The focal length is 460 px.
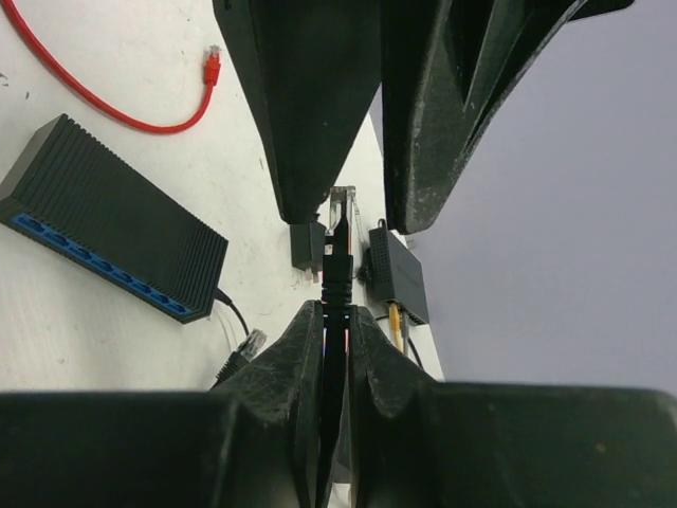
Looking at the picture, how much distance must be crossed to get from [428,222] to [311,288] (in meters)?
0.38

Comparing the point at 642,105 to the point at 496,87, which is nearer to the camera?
the point at 496,87

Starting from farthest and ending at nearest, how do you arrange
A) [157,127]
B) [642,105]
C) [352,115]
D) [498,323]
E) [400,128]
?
[498,323], [642,105], [157,127], [352,115], [400,128]

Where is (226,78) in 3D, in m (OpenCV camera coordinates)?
(-0.111, -0.175, 0.458)

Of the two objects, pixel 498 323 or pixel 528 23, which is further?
pixel 498 323

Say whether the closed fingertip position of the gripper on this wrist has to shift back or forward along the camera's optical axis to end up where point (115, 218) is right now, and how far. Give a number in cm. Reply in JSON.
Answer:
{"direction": "forward", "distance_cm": 12.6}

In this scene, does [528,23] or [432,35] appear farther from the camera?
[528,23]

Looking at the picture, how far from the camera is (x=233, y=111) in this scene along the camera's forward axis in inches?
17.80

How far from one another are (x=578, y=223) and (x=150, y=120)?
0.60 m

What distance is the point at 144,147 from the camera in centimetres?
34.3

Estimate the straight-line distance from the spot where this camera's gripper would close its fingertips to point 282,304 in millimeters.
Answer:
293

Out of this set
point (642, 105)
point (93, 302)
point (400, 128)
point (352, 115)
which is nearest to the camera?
point (400, 128)

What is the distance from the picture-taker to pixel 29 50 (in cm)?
28.4

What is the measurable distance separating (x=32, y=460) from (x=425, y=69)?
0.09 metres

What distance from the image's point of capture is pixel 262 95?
13.7 cm

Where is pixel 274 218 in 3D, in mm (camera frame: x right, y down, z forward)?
(-64, -36, 463)

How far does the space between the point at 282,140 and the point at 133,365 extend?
21.2cm

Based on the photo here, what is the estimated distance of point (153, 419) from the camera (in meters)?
0.03

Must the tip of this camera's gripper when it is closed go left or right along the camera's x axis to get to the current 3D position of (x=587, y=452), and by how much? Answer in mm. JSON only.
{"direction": "right", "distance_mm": 18}

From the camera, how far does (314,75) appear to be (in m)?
0.14

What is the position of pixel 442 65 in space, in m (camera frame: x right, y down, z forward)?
(0.023, -0.042, 0.101)

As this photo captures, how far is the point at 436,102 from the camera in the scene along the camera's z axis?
4.07 inches

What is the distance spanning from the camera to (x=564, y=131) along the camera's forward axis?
0.68 meters

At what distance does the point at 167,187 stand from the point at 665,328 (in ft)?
2.17

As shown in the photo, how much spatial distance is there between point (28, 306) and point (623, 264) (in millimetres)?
699

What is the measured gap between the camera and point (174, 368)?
0.31 m

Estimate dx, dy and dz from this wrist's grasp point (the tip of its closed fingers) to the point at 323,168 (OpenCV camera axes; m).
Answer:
(-0.004, -0.046, 0.003)
